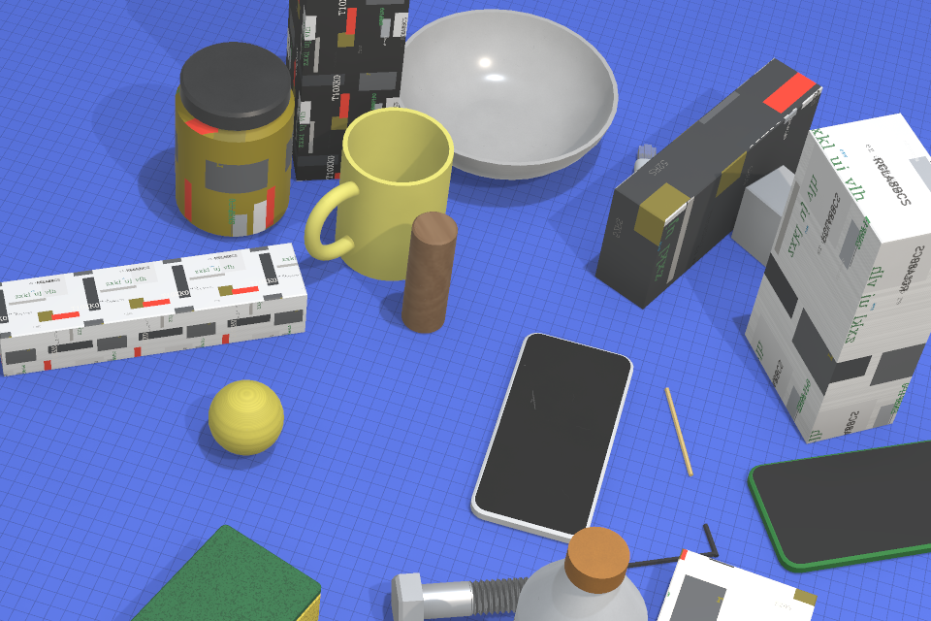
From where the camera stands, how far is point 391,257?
1309mm

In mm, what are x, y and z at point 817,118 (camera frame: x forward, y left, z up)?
(1469, -250, 136)

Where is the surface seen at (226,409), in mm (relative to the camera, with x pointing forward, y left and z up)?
(1195, 138, -57)

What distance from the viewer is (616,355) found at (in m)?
1.293

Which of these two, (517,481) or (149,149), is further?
(149,149)

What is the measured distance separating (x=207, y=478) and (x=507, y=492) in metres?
0.176

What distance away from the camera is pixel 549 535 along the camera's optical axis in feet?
3.945

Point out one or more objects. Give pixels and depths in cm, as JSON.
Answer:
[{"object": "cylinder", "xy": [429, 272], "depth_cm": 125.5}, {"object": "bolt", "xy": [452, 598], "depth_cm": 114.4}]

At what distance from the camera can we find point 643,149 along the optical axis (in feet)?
4.645

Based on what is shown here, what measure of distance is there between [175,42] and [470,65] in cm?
20.9

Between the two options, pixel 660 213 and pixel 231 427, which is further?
pixel 660 213

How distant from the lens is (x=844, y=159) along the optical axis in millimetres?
1175

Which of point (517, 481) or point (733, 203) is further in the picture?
point (733, 203)

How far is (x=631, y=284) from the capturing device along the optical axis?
132.5cm

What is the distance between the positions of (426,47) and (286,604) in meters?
0.464

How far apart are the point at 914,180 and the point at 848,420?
173 millimetres

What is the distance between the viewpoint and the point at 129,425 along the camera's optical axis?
1.229 metres

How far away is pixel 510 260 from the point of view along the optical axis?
134.9 centimetres
